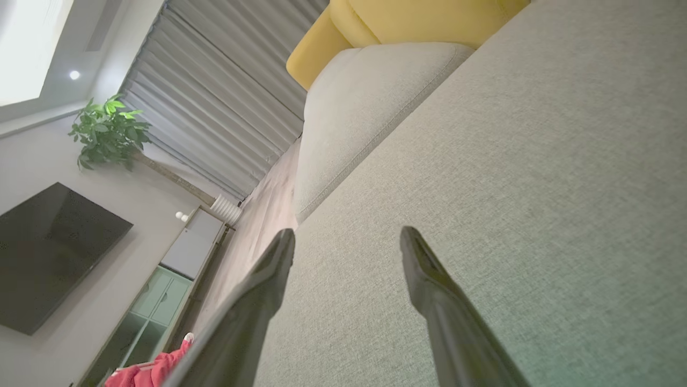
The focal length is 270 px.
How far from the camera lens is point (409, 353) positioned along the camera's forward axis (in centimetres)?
17.1

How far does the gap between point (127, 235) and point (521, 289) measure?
10.670 feet

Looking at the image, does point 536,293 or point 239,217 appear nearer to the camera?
point 536,293

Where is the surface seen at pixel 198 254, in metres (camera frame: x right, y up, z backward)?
(-1.413, -0.380, -2.563)

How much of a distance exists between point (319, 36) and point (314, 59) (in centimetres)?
19.3

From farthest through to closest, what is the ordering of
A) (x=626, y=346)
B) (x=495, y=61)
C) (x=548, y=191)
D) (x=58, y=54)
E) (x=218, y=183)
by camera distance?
1. (x=218, y=183)
2. (x=58, y=54)
3. (x=495, y=61)
4. (x=548, y=191)
5. (x=626, y=346)

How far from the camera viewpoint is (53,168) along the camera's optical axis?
2.40m

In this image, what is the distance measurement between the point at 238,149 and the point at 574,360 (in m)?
4.10

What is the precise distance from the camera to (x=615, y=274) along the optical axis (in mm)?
118

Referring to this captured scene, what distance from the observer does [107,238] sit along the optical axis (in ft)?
7.60

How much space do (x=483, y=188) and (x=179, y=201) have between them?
3.73 m

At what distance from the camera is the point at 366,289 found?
227mm

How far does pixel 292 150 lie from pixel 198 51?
1.57 meters

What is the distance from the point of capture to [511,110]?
224 millimetres

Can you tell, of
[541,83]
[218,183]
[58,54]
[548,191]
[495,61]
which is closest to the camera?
[548,191]

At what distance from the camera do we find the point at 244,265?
2.03 meters

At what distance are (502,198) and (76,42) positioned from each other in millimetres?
4094

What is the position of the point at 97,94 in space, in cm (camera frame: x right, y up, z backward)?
(-309.5, 152.2, -319.1)

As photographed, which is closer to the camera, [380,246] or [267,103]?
[380,246]

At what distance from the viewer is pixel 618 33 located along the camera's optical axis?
18.9 cm

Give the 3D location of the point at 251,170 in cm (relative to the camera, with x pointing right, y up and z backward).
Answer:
(-137.0, 66.9, -391.0)

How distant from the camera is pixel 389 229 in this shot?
0.821 ft

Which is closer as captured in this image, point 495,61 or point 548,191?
point 548,191
